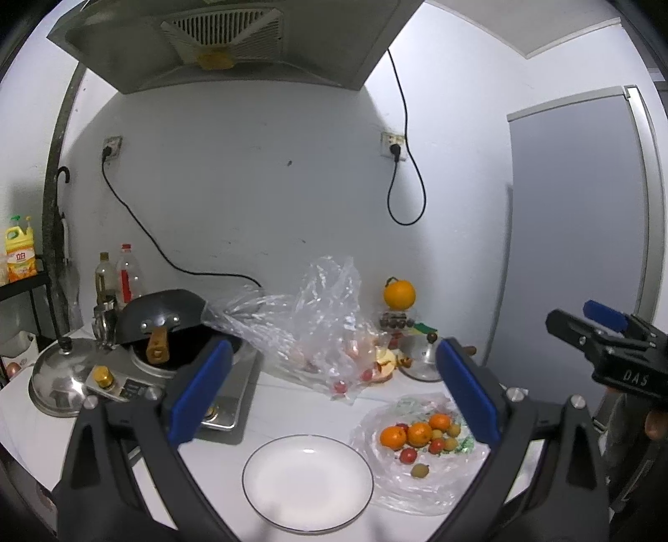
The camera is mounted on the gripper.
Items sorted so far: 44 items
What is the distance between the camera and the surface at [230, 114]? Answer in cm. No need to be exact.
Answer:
Approx. 65 cm.
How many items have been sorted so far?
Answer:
So far, 44 items have been sorted.
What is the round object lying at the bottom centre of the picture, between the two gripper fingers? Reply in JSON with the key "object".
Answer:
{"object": "white plate with a dark rim"}
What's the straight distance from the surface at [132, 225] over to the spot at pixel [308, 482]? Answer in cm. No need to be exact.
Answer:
Approx. 85 cm.
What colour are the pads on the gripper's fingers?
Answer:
Dark blue
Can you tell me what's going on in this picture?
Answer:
A robotic gripper is held over a white kitchen counter with a portable stove and pan, plastic bags, some fruit and a white dish, beneath a range hood.
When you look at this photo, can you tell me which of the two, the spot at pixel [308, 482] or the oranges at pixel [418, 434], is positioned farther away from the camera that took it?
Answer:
The oranges.
